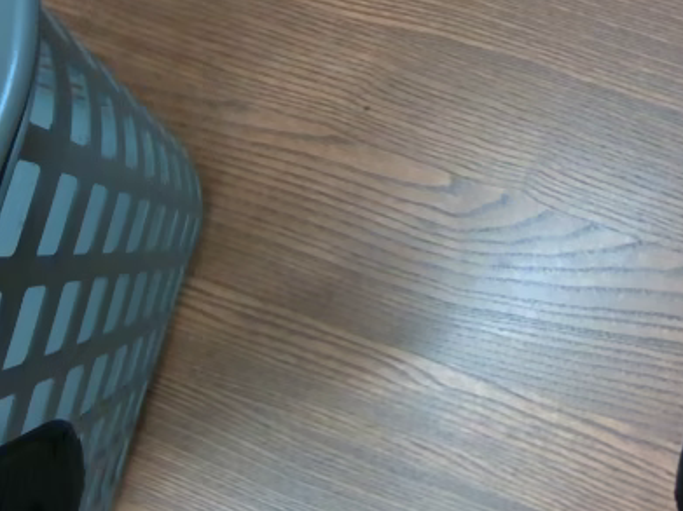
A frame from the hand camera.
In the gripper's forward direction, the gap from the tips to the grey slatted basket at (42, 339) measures 9.1 cm.
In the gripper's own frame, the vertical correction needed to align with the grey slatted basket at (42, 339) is 4.0 cm down.
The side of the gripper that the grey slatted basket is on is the left.
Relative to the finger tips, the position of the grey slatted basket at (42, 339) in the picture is higher.
